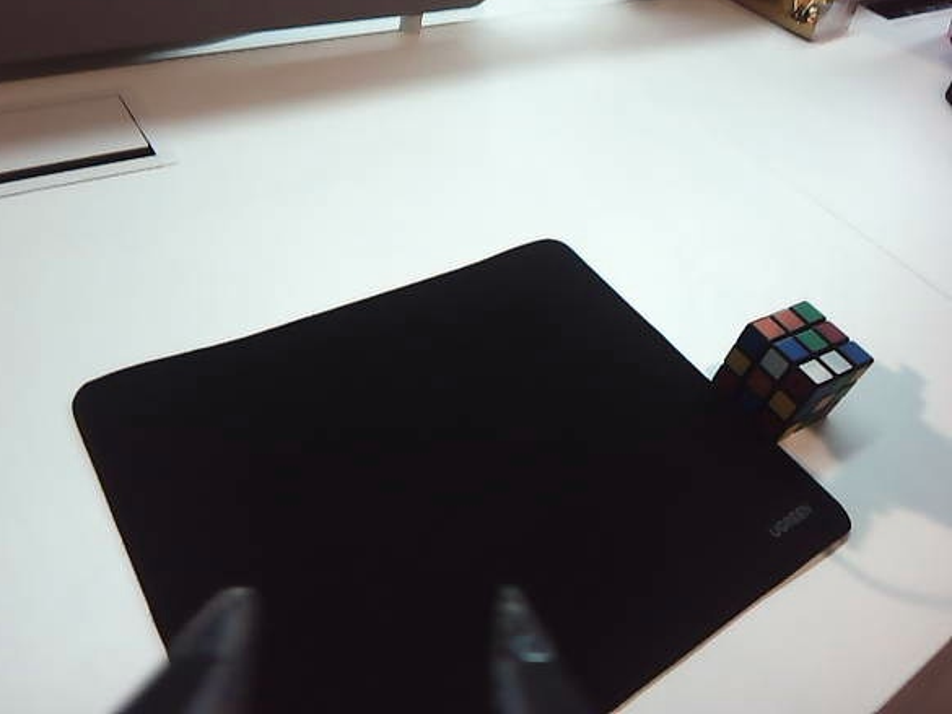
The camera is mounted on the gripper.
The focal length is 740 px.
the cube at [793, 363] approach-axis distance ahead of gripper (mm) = 317
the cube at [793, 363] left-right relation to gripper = right
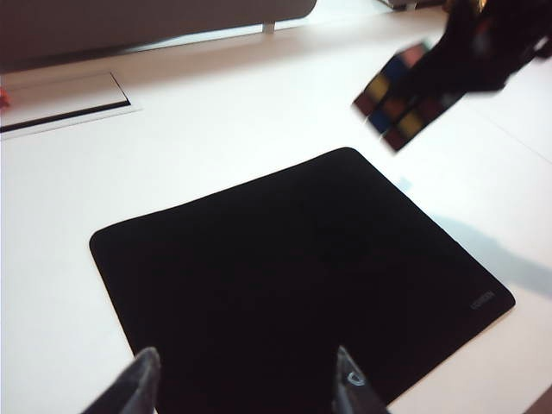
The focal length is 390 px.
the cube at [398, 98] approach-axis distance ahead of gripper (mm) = 254
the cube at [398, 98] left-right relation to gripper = right
